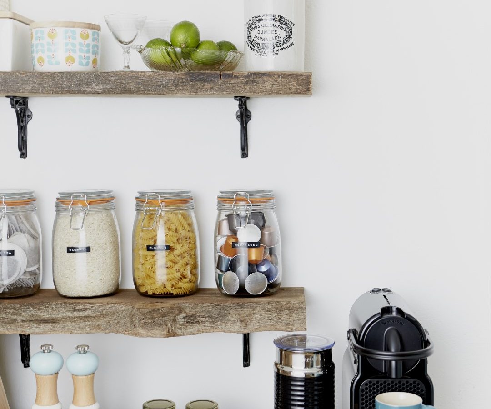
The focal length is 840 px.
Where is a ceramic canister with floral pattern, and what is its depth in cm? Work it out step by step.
Position in the image: (65, 46)
Edges: (31, 44), (100, 48)
Size in pixels = √((100 - 31)² + (48 - 44)²) = 69 px
True size ≈ 11.1 cm
Distance from the camera = focal length × true size / size in pixels = 840 × 11.1 / 69 = 135.1 cm
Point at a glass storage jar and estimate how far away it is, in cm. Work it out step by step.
Position in the image: (86, 244)
Edges: (85, 190), (87, 296)
Size in pixels = √((87 - 85)² + (296 - 190)²) = 106 px
True size ≈ 17.4 cm
Distance from the camera = focal length × true size / size in pixels = 840 × 17.4 / 106 = 137.9 cm
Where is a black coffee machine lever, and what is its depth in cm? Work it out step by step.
Position in the image: (387, 353)
Edges: (349, 346), (431, 355)
Size in pixels = √((431 - 349)² + (355 - 346)²) = 82 px
True size ≈ 11.5 cm
Distance from the camera = focal length × true size / size in pixels = 840 × 11.5 / 82 = 117.8 cm
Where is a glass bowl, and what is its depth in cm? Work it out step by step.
Position in the image: (188, 59)
Edges: (141, 57), (239, 61)
Size in pixels = √((239 - 141)² + (61 - 57)²) = 98 px
True size ≈ 15.7 cm
Distance from the camera = focal length × true size / size in pixels = 840 × 15.7 / 98 = 134.6 cm
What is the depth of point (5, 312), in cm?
135.2
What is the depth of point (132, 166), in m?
1.47
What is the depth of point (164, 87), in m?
1.33
